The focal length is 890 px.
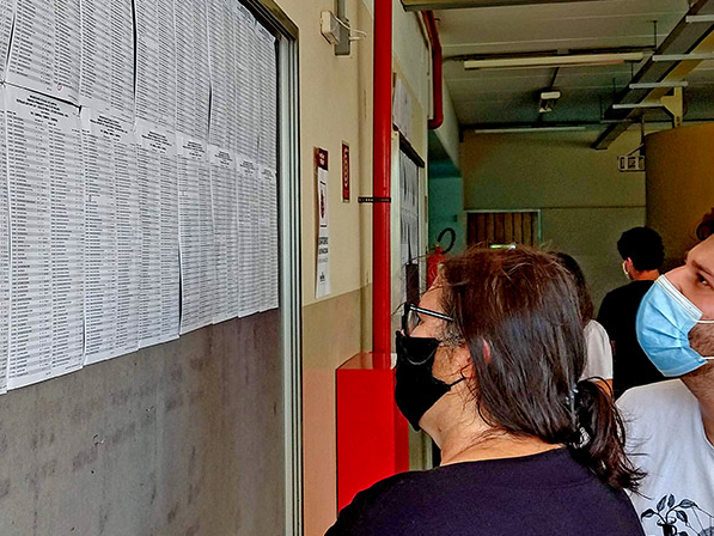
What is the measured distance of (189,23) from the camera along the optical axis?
1.37m

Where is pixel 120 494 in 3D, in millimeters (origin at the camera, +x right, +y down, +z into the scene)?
(-299, 286, 1117)

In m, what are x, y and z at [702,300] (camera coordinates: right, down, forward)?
(0.65, 0.06, 1.71)

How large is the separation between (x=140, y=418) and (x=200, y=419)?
0.26m

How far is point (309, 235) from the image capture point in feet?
7.42

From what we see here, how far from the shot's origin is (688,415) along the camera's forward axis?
1662 mm

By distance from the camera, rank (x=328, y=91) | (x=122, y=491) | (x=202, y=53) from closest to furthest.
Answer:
(x=122, y=491) < (x=202, y=53) < (x=328, y=91)

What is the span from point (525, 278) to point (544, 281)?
3cm

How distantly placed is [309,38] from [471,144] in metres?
9.85

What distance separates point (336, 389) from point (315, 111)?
83 cm

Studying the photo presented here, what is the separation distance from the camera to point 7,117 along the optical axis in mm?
830

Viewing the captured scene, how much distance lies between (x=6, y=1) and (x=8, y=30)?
28mm

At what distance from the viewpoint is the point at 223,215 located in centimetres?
153

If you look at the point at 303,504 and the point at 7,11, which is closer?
the point at 7,11

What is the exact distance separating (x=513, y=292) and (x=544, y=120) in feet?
33.4

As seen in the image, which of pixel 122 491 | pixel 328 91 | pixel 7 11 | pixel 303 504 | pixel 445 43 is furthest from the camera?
pixel 445 43

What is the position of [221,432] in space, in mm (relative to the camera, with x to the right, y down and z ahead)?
(-233, 284, 1535)

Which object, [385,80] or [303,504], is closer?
[303,504]

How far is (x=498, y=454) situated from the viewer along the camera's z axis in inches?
43.9

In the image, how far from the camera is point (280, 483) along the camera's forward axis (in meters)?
1.98

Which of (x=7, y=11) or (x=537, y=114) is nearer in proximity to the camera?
(x=7, y=11)

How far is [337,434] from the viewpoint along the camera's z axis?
2673 mm

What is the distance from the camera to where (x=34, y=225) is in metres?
0.88
